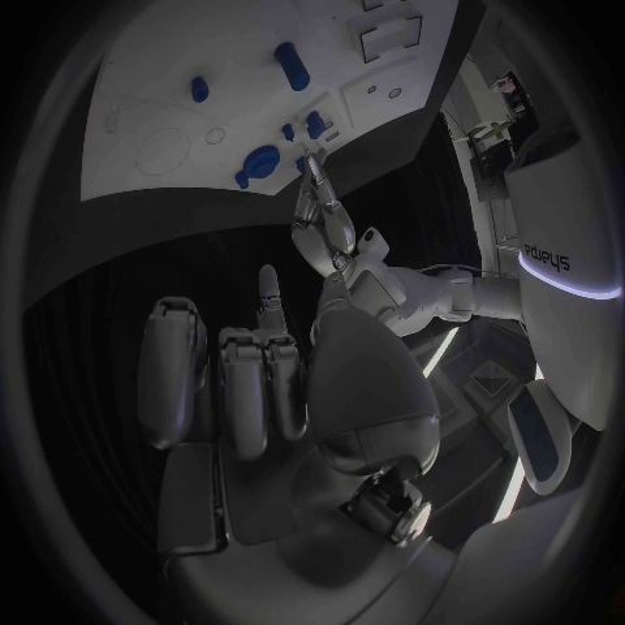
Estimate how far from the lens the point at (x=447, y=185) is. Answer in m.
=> From where the picture was taken, the point at (x=447, y=185) is about 1.059 m away.
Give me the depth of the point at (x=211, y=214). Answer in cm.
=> Relative to the camera, the point at (x=211, y=214) sits at a depth of 32.0 cm.
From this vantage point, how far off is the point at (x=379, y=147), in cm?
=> The z-distance from the camera to the point at (x=379, y=147) is 37.1 cm.
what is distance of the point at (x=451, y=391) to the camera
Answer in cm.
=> From the lens, the point at (x=451, y=391) is about 189.3 cm away.
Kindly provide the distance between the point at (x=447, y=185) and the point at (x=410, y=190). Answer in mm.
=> The distance separating the point at (x=447, y=185) and the point at (x=410, y=190) is roughly 366 mm.
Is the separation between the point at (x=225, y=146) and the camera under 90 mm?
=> no
